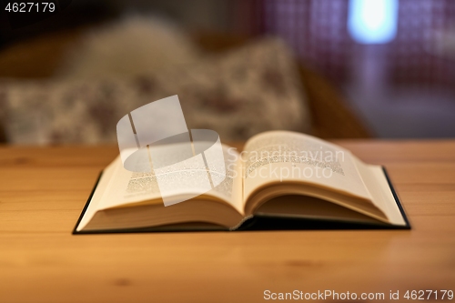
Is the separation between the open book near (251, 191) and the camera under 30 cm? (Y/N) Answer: N
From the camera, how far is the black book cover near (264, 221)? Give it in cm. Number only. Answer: 65.2
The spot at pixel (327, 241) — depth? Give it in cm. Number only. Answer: 62.7
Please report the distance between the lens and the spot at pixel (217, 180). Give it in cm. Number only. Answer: 66.8
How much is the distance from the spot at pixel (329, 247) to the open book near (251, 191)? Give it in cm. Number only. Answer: 8.1
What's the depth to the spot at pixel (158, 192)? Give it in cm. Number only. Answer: 63.8
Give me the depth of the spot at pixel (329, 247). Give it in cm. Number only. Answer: 61.8
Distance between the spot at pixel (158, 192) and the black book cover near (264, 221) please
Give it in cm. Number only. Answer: 9.6
